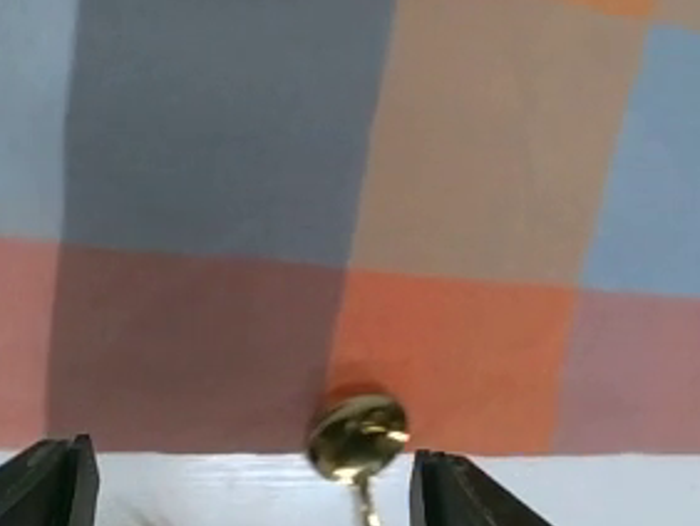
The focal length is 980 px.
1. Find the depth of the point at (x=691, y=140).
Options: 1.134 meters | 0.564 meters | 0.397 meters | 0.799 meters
0.397 meters
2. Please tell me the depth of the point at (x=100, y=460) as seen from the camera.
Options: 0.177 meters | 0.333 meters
0.333 meters
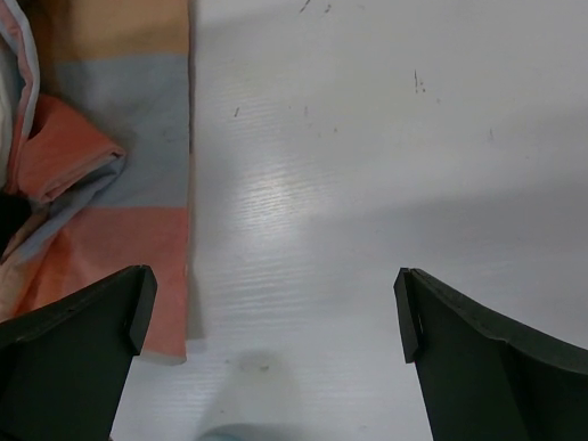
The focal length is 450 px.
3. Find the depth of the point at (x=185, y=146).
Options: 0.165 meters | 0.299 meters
0.299 meters
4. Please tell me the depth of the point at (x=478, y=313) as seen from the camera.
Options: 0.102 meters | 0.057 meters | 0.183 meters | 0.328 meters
0.102 meters
